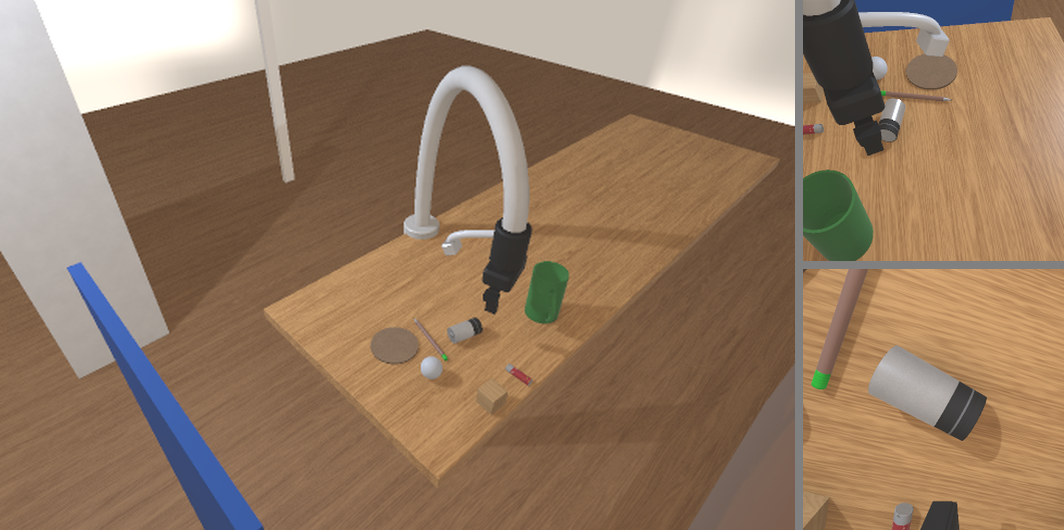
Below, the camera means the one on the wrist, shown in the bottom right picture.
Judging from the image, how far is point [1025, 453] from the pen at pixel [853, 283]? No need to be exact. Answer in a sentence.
That's roughly 154 millimetres.
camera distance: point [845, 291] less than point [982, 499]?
Yes
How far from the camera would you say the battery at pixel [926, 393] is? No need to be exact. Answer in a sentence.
I'd estimate 143 millimetres.
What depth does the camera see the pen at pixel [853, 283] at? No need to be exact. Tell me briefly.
Roughly 156 millimetres.
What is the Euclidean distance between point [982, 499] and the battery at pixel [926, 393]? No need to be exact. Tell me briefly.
116 millimetres or so.
